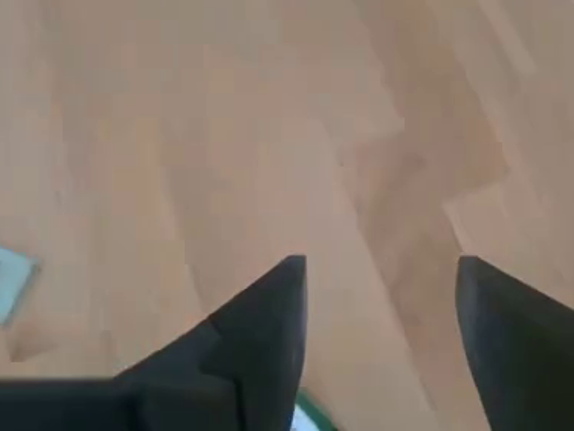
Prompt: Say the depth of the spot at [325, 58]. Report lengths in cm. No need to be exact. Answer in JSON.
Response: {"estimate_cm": 30}

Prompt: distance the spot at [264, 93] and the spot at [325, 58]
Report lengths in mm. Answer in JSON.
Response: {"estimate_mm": 44}

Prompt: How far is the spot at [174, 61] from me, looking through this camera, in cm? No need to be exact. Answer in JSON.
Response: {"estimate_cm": 30}

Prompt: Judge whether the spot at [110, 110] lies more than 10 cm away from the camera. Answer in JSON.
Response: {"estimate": true}

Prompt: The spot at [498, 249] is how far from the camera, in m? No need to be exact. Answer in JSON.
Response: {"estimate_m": 0.26}

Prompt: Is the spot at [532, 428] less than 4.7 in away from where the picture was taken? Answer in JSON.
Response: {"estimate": true}

